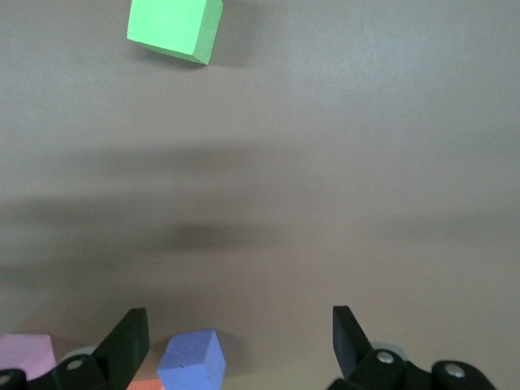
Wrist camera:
After mirroring the image horizontally, which of the two has the smaller x coordinate, the purple block at pixel (28, 353) or the green block at pixel (172, 28)? The green block.
The gripper is over the green block at pixel (172, 28) and must go to the purple block at pixel (28, 353). Which way across the image should it move, left or right? Left.
When handing tools across in bottom-to-top image order, which of the purple block at pixel (28, 353) or the green block at pixel (172, 28) passes over last? The green block.
If a waterline drawn on the image rose steadily from its bottom edge, which of the green block at pixel (172, 28) or the purple block at pixel (28, 353) would it reach first? The purple block.
